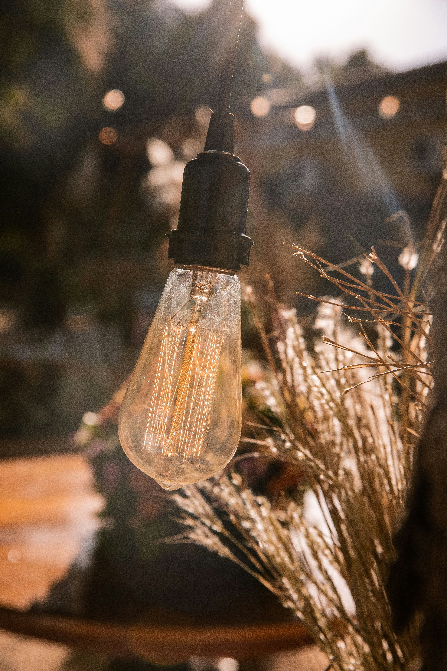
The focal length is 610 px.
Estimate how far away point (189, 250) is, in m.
0.302
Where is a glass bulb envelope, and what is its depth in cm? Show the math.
Position in the image: (186, 381)
Edges: (168, 488), (206, 268)
Size in pixels = sqrt((206 - 168)**2 + (488 - 268)**2) = 223 px
Real size ~ 11.4 cm
Depth = focal length * real size / size in pixels = 610 * 11.4 / 223 = 31.2 cm
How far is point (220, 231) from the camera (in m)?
0.303
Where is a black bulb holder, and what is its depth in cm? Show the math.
Position in the image: (213, 205)
Edges: (208, 265), (224, 112)
Size in pixels = sqrt((224 - 208)**2 + (265 - 112)**2) = 154 px
Real size ~ 7.7 cm
Depth = focal length * real size / size in pixels = 610 * 7.7 / 154 = 30.5 cm
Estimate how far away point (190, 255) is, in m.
0.302
